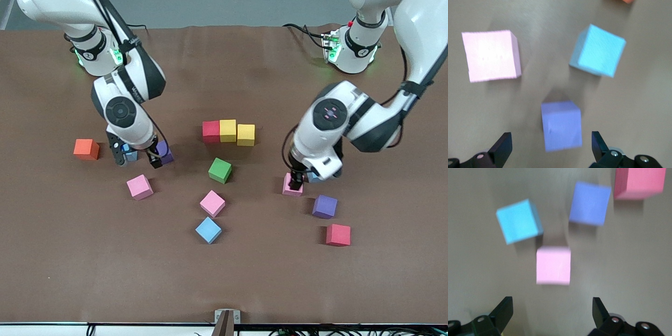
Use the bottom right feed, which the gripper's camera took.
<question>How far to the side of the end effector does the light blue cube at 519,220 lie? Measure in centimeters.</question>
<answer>I'd say 6.3 centimeters left.</answer>
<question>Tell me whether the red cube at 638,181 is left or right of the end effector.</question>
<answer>right</answer>
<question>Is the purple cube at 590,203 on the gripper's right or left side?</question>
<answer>Easy: right.</answer>
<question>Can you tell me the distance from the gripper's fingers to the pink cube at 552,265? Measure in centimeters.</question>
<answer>I estimate 9.5 centimeters.</answer>
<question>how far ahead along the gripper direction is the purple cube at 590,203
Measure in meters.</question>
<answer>Still 0.077 meters.</answer>
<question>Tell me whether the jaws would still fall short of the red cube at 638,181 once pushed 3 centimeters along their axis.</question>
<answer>Yes</answer>
